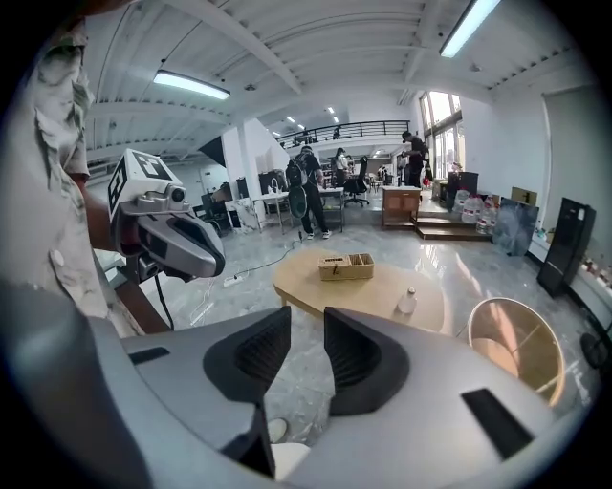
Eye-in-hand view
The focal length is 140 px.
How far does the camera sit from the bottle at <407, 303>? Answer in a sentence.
The bottle at <407, 303> sits about 0.51 m away.
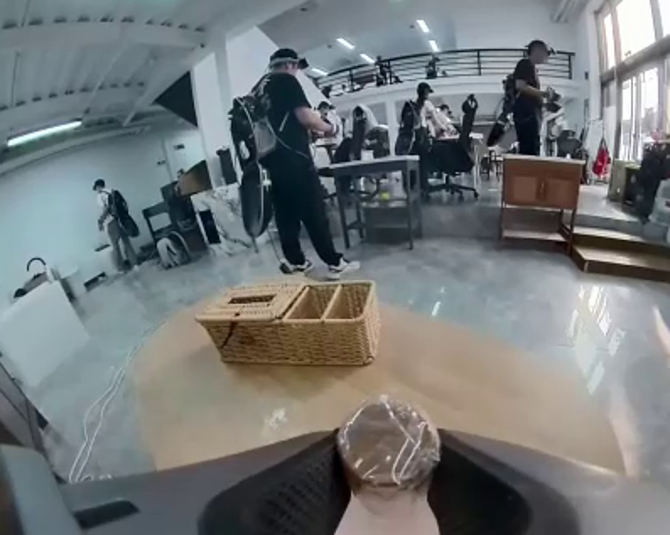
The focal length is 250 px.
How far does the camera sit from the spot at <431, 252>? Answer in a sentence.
The spot at <431, 252> sits about 2.12 m away.
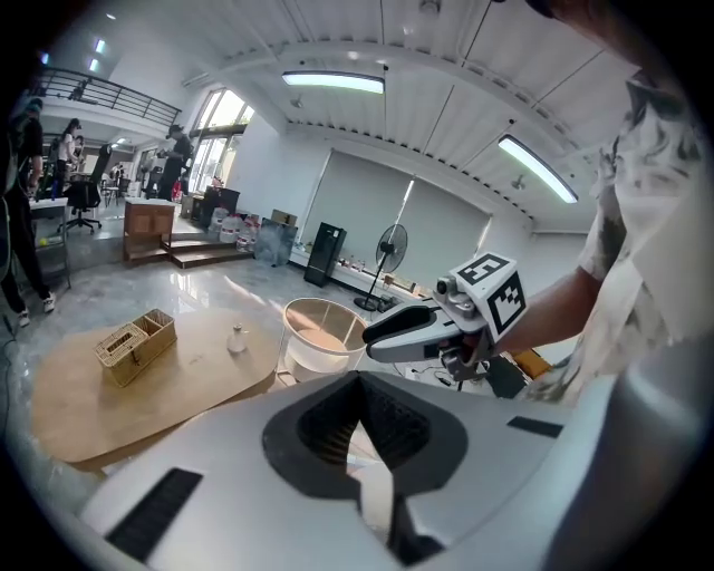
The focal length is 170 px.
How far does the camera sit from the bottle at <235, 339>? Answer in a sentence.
The bottle at <235, 339> sits about 0.57 m away.
